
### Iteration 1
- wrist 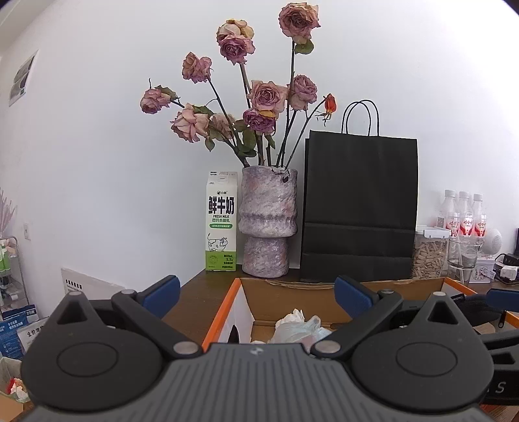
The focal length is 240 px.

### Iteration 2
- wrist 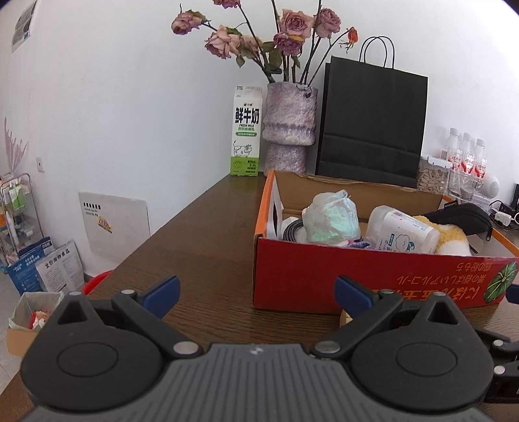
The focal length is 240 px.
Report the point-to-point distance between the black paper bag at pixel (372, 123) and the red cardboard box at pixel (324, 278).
0.470 m
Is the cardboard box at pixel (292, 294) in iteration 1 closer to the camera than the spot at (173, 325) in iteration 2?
No
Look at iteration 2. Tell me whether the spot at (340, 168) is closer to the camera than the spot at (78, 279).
Yes
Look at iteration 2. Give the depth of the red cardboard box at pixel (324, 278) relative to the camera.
0.174 m
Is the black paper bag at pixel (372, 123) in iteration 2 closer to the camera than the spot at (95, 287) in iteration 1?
Yes
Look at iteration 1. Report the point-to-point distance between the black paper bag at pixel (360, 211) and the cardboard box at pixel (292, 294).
0.264 m
